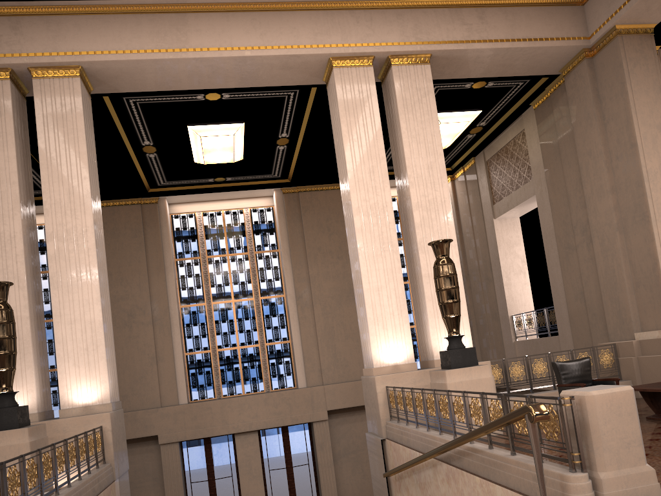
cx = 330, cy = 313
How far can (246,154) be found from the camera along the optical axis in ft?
45.1

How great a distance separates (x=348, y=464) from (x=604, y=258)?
346 inches

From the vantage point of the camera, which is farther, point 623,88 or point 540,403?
point 623,88

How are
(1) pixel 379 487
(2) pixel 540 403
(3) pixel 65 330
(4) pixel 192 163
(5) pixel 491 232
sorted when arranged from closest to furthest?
(2) pixel 540 403, (3) pixel 65 330, (1) pixel 379 487, (4) pixel 192 163, (5) pixel 491 232

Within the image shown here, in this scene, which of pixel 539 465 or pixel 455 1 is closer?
pixel 539 465

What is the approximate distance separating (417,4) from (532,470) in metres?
8.45

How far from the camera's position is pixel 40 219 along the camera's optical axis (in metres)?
15.6

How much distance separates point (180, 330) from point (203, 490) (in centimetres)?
429

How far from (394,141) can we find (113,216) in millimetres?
8713

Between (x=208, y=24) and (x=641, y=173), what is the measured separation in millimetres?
7585

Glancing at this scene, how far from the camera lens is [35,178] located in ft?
44.4

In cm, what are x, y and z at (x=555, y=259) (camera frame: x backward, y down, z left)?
(-1242, -116, -491)

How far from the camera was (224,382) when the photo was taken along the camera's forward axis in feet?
52.3

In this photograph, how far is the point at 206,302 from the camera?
1609 centimetres

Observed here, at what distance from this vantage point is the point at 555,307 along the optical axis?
41.4ft

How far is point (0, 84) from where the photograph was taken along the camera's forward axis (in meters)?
8.70

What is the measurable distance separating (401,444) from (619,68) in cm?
752

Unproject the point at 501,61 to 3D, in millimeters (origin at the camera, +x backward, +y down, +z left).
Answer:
(-10476, -4645, -3145)

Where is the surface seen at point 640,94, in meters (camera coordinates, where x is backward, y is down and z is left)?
(-9.72, -3.74, -5.29)

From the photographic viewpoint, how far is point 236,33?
9.23 metres

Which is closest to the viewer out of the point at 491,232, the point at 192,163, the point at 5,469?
the point at 5,469

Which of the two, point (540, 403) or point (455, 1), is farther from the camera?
point (455, 1)

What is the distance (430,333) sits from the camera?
370 inches
